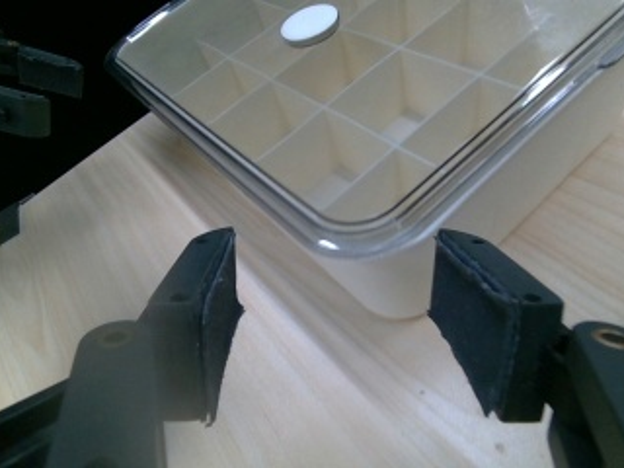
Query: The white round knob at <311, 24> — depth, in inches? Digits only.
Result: 9.5
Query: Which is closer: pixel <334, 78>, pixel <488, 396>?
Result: pixel <488, 396>
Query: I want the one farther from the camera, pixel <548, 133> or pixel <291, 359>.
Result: pixel <291, 359>
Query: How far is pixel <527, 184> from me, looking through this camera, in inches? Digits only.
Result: 7.5
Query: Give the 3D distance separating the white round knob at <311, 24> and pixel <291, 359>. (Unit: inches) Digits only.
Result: 7.3
